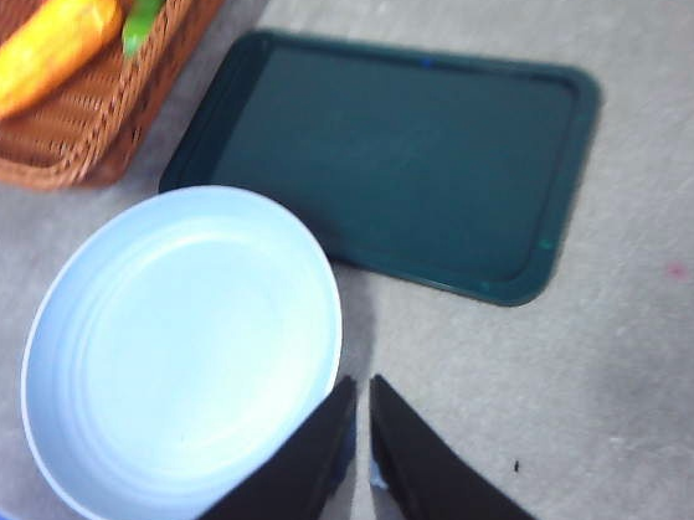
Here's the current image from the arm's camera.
- depth of the flat dark tray near <400, 161>
- 358 mm
- Taking 130 mm as the threshold, is the point at <457, 452> beyond it from the camera?
- yes
- What's the length of the vector from the yellow-orange corn near <47, 46> to the point at <283, 158>?
- 201 mm
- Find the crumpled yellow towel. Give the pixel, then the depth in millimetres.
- I can't answer that: there isn't a crumpled yellow towel in the photo.
- What's the depth of the light-blue plate near <178, 353> in this frame?
- 349 mm
- Is the brown wicker basket more distant from the camera than 200 mm?
- yes
